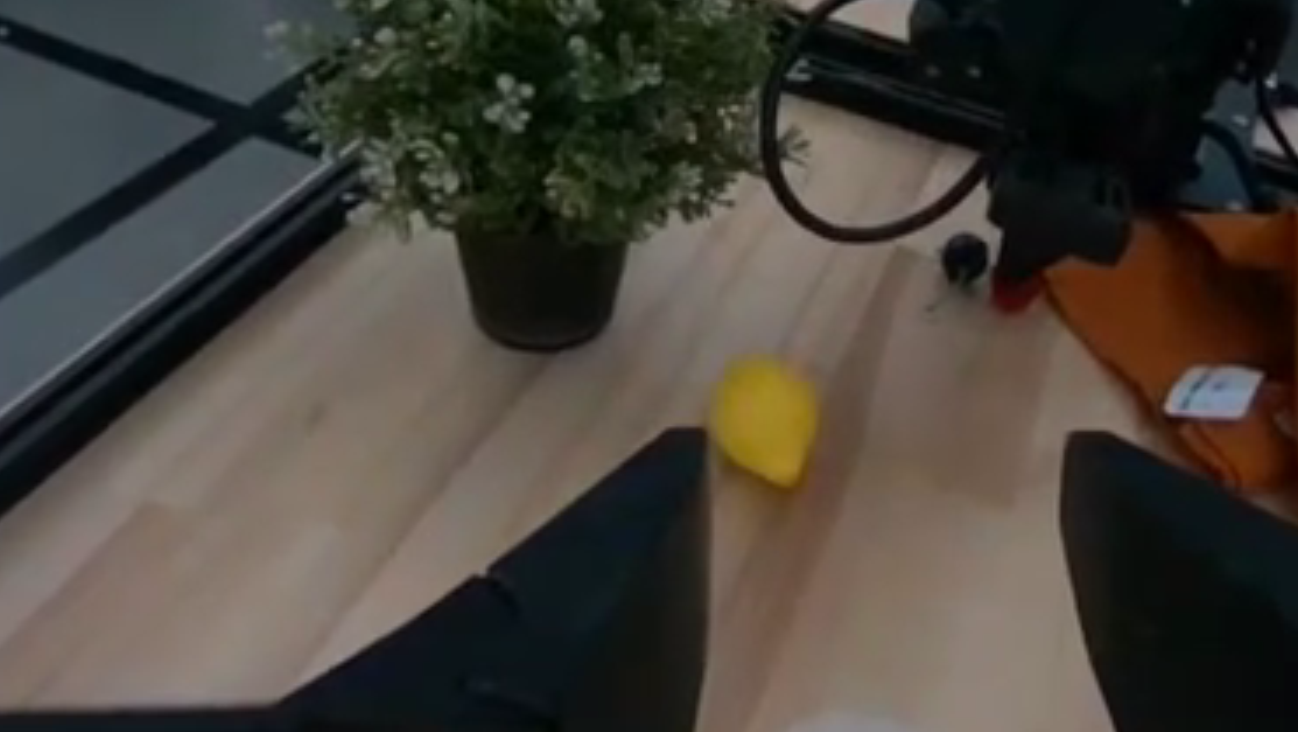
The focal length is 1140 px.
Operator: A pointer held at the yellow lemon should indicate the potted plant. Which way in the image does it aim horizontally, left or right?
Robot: left
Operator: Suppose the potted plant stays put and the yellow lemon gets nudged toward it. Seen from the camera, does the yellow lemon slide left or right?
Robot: left
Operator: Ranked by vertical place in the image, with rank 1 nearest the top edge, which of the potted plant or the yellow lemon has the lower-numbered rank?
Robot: the potted plant
